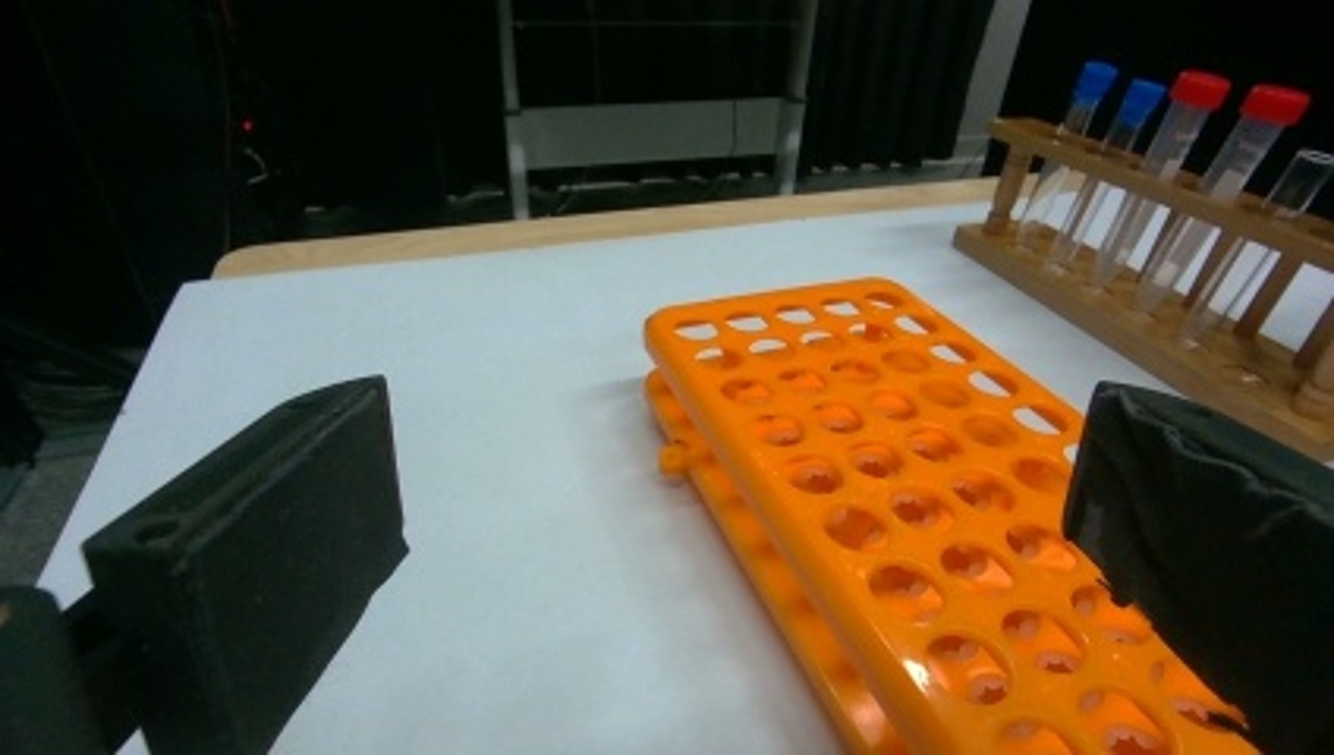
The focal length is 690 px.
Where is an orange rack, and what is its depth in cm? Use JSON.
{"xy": [873, 448], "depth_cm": 21.8}
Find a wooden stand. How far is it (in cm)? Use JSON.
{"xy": [1263, 382], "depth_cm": 31.9}
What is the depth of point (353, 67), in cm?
157.7
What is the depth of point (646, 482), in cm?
27.0
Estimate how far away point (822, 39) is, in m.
2.229
